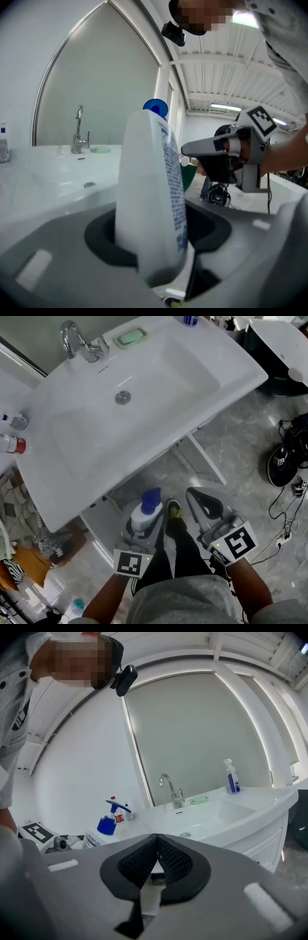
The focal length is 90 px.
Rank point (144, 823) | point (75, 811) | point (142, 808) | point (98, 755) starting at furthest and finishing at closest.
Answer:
point (75, 811) → point (98, 755) → point (142, 808) → point (144, 823)

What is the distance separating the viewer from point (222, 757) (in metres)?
0.772

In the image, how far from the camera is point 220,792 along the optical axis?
57.8cm

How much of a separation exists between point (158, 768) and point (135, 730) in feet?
1.797

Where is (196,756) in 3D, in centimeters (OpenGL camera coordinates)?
(42.8, 29.4, -83.4)

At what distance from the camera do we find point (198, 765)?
83.4 cm

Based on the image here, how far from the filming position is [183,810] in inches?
22.09

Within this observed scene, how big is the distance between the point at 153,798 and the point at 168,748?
0.540m

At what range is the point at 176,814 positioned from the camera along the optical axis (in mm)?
560

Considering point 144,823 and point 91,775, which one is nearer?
point 144,823

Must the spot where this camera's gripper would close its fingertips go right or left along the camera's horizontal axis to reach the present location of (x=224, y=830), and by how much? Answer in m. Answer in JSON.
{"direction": "right", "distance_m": 0.179}

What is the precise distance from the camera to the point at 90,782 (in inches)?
36.31

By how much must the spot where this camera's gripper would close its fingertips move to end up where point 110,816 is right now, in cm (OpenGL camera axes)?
(-7.2, 0.3, -3.7)

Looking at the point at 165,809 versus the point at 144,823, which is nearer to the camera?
the point at 144,823

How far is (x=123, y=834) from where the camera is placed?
470mm

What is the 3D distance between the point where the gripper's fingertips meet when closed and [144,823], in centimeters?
49.3

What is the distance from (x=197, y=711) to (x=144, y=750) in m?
0.775

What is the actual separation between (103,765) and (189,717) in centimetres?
107.0

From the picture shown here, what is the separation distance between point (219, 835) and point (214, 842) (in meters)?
0.023

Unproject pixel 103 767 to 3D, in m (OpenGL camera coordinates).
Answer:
(-0.529, 0.191, -0.876)

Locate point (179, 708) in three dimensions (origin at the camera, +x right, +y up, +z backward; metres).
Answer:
(0.286, 0.898, -0.845)

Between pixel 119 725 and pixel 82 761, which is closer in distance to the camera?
pixel 119 725

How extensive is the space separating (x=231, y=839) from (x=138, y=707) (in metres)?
1.445

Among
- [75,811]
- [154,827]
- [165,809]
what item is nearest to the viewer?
[154,827]

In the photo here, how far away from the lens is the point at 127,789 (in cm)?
81.1

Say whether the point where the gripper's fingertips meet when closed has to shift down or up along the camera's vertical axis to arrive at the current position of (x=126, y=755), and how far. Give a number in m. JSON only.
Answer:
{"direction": "up", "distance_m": 0.338}

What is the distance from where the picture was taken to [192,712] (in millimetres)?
816
